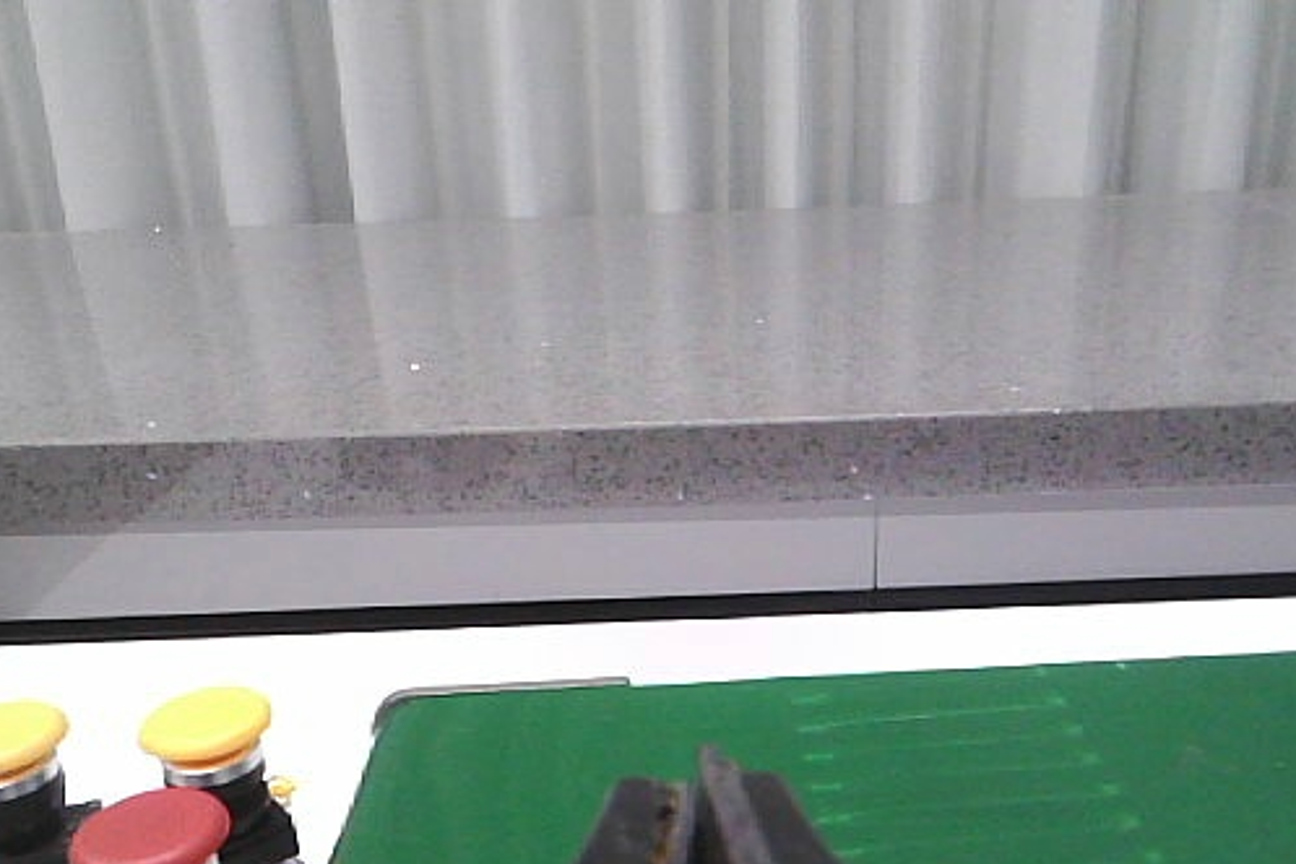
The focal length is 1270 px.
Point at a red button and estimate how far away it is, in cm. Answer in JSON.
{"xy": [152, 839], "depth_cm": 33.0}
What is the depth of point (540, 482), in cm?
57.1
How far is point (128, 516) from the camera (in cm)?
58.3
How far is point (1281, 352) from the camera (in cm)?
63.2
